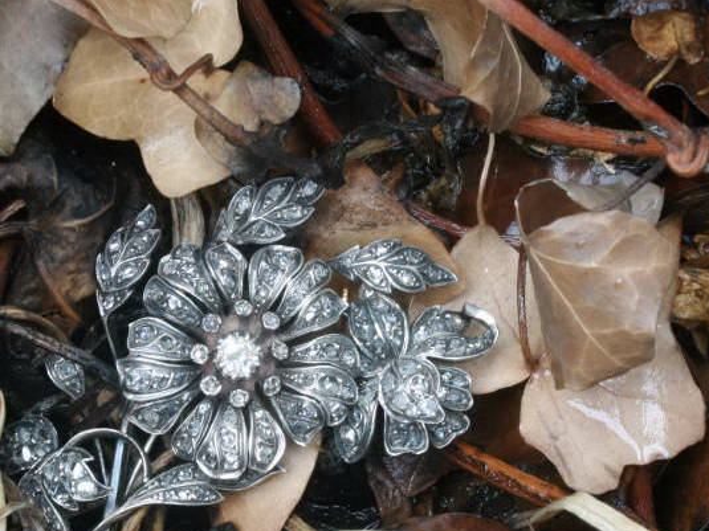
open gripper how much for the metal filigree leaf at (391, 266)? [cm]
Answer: 0.8 cm
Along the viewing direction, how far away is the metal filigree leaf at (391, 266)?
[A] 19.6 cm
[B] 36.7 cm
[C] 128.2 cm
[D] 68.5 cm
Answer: A
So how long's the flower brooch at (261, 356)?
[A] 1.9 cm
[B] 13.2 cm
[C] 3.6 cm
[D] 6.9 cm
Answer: D
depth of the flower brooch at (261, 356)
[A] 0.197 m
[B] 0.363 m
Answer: A
